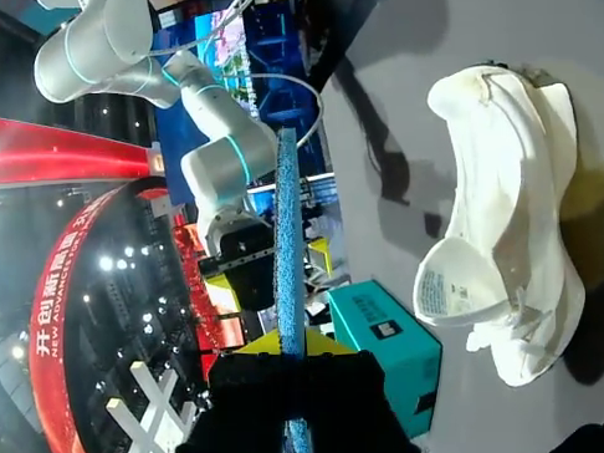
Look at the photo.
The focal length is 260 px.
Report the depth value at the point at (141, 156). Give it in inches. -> 193.5 inches
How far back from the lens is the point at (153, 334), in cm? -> 476.2 centimeters
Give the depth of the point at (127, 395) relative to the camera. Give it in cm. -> 325.8 centimeters
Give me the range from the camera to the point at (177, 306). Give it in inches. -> 225.4 inches
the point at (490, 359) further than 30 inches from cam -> No
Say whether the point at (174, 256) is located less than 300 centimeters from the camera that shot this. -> No
